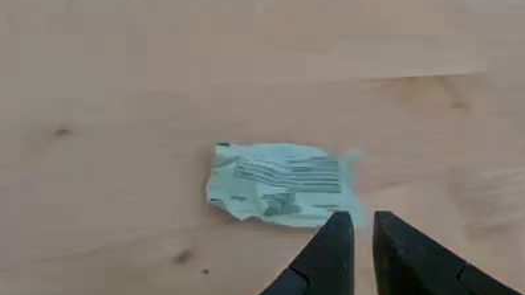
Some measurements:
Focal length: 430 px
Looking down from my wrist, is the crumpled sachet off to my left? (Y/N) Y.
